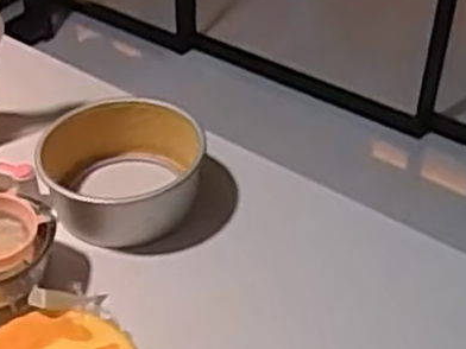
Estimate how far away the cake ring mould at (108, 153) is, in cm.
83.9
